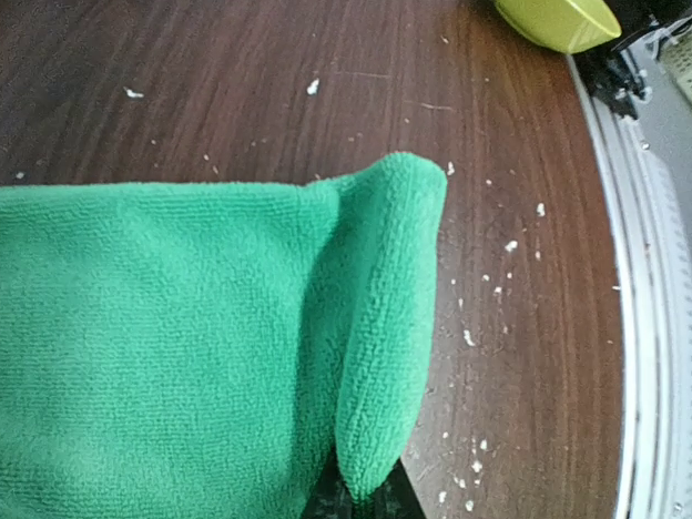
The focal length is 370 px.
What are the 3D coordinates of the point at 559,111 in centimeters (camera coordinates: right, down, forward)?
(13.4, -9.5, 19.8)

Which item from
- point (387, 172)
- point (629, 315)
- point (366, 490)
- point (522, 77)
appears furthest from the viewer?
point (522, 77)

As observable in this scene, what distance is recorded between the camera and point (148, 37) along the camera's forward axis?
119mm

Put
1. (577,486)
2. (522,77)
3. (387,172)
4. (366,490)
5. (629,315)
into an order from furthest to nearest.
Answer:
(522,77) > (629,315) > (577,486) > (387,172) > (366,490)

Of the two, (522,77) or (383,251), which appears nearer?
(383,251)

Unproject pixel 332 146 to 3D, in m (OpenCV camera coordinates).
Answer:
(-0.005, -0.040, 0.130)

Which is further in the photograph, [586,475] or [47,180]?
[586,475]

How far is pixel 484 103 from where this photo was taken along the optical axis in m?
0.17

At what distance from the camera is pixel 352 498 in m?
0.07

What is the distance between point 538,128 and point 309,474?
199mm

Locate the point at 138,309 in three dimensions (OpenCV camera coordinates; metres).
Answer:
(-0.054, 0.013, 0.087)

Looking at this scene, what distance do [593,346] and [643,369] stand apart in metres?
0.06

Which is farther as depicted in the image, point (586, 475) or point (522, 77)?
point (522, 77)

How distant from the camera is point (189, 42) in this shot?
4.89 inches

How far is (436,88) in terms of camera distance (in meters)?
0.16

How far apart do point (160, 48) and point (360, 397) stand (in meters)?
0.14

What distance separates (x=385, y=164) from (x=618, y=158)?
0.23 meters

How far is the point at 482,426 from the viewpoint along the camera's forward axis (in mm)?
118

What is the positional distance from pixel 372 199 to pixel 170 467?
8.7 centimetres

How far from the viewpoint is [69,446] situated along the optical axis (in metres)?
0.07

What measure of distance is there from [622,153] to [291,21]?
0.801 feet

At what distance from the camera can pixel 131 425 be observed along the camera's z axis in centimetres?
7.8

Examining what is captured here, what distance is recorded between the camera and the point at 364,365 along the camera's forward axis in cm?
7.9
